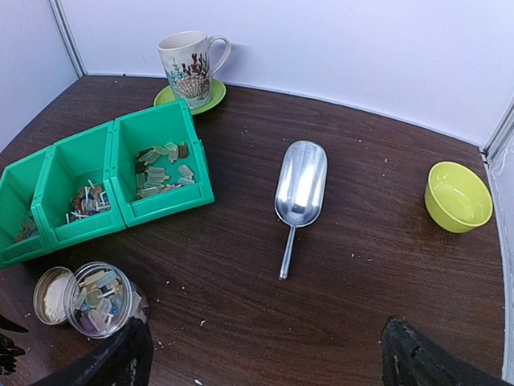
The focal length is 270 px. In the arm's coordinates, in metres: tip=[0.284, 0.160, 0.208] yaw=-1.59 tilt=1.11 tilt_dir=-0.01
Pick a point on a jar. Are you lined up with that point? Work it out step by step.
Jar: pixel (100, 299)
Where the gripper would land, going straight down: (271, 365)
Gap right in the picture ≈ -0.182 m
Gap up in the picture ≈ 0.052 m
Picture right, in the arm's axes = (cos(yaw), sin(yaw)) = (cos(-1.59), sin(-1.59)) = (-0.019, -1.000)
Picture up, in the arm's axes = (-sin(yaw), cos(yaw)) = (1.000, -0.019)
Move = gap right · picture right + gap up · picture up = -0.182 · (-0.019, -1.000) + 0.052 · (1.000, -0.019) = (0.055, 0.181) m
Goal = tip + move = (0.284, 0.160) + (0.055, 0.181) = (0.339, 0.341) m
Distance to move = √(0.055² + 0.181²) = 0.189 m
Lined up (within 0.02 m)? 0.189 ≥ 0.02, so no
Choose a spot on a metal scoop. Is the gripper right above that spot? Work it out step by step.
Metal scoop: pixel (300, 189)
Where the gripper would land, going straight down: (271, 365)
Gap right in the picture ≈ 0.041 m
Gap up in the picture ≈ 0.195 m
Picture right, in the arm's axes = (cos(yaw), sin(yaw)) = (cos(-1.59), sin(-1.59)) = (-0.019, -1.000)
Picture up, in the arm's axes = (-sin(yaw), cos(yaw)) = (1.000, -0.019)
Move = gap right · picture right + gap up · picture up = 0.041 · (-0.019, -1.000) + 0.195 · (1.000, -0.019) = (0.194, -0.045) m
Goal = tip + move = (0.284, 0.160) + (0.194, -0.045) = (0.478, 0.115) m
Distance to move = √(0.194² + (-0.045)²) = 0.199 m
Lined up (within 0.02 m)? 0.199 ≥ 0.02, so no
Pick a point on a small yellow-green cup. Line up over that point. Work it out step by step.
Small yellow-green cup: pixel (458, 197)
Where the gripper would land, going straight down: (271, 365)
Gap right in the picture ≈ 0.298 m
Gap up in the picture ≈ 0.195 m
Picture right, in the arm's axes = (cos(yaw), sin(yaw)) = (cos(-1.59), sin(-1.59)) = (-0.019, -1.000)
Picture up, in the arm's axes = (-sin(yaw), cos(yaw)) = (1.000, -0.019)
Move = gap right · picture right + gap up · picture up = 0.298 · (-0.019, -1.000) + 0.195 · (1.000, -0.019) = (0.189, -0.302) m
Goal = tip + move = (0.284, 0.160) + (0.189, -0.302) = (0.473, -0.142) m
Distance to move = √(0.189² + (-0.302)²) = 0.356 m
Lined up to begin with (within 0.02 m)? 0.356 ≥ 0.02, so no
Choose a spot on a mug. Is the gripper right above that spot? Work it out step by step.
Mug: pixel (185, 50)
Where the gripper would land, going straight down: (271, 365)
Gap right in the picture ≈ -0.126 m
Gap up in the picture ≈ 0.424 m
Picture right, in the arm's axes = (cos(yaw), sin(yaw)) = (cos(-1.59), sin(-1.59)) = (-0.019, -1.000)
Picture up, in the arm's axes = (-sin(yaw), cos(yaw)) = (1.000, -0.019)
Move = gap right · picture right + gap up · picture up = -0.126 · (-0.019, -1.000) + 0.424 · (1.000, -0.019) = (0.426, 0.118) m
Goal = tip + move = (0.284, 0.160) + (0.426, 0.118) = (0.710, 0.278) m
Distance to move = √(0.426² + 0.118²) = 0.442 m
Lined up (within 0.02 m)? 0.442 ≥ 0.02, so no
